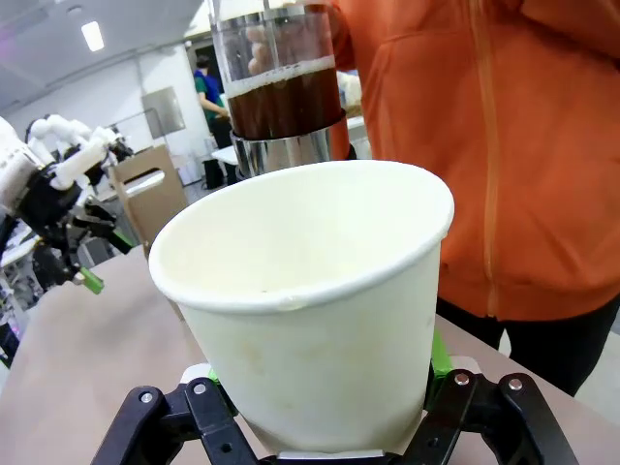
Operator: dist the point at (154, 58) to the point at (446, 330)? [m] Roughly is fine. Answer in JSON.
Robot: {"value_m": 6.44}
Operator: Estimate depth: the point at (391, 426). [m] Roughly is fine. Answer in JSON.
Robot: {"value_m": 0.09}
Operator: Need depth of the point at (118, 123) from the camera. [m] Roughly is fine. Answer in JSON.
Robot: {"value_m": 5.15}
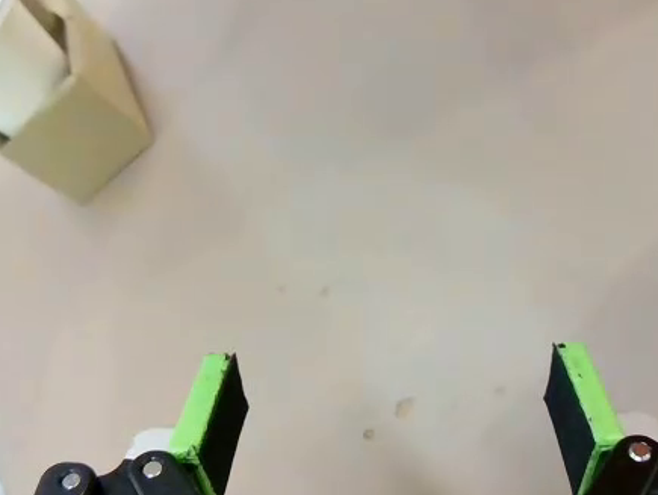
Operator: dist the point at (221, 189) to the point at (581, 371)? [m] Roughly is fine. Answer in JSON.
Robot: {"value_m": 0.29}
Operator: Estimate depth: the point at (422, 9). [m] Roughly is fine. Answer in JSON.
Robot: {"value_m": 0.36}
Operator: Need depth of the point at (221, 189) from the camera. [m] Roughly is fine. Answer in JSON.
Robot: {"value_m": 0.36}
